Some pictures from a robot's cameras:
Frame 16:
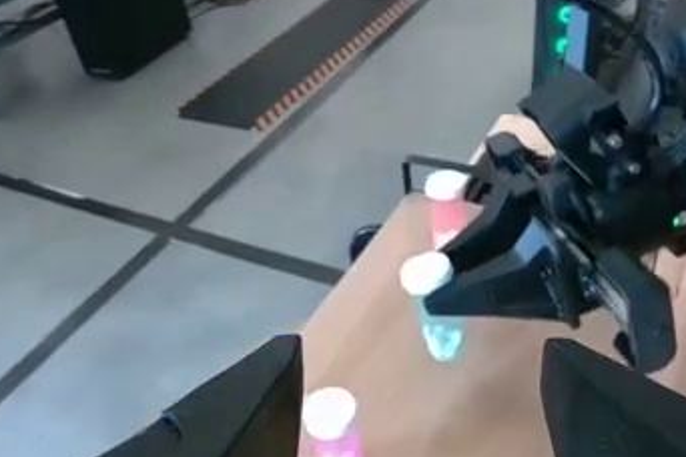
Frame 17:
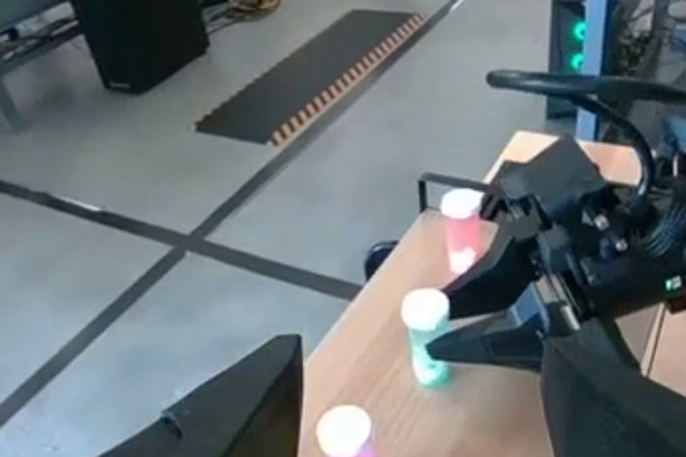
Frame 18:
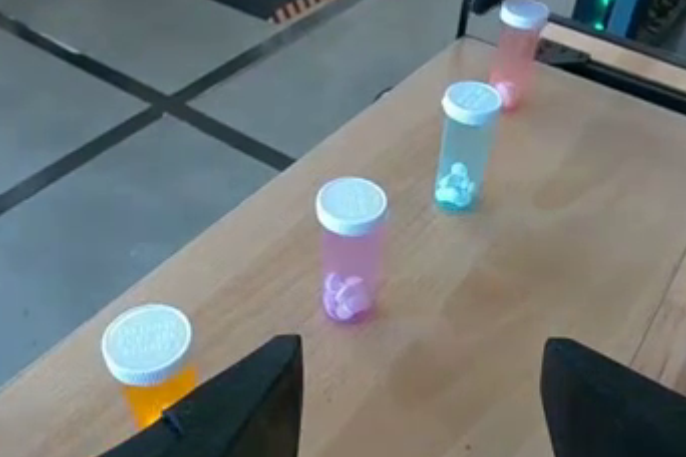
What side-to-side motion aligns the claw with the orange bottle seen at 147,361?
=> Looks like 77 millimetres left.
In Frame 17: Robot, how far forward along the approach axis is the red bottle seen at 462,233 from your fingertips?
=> Roughly 347 millimetres ahead of the tips.
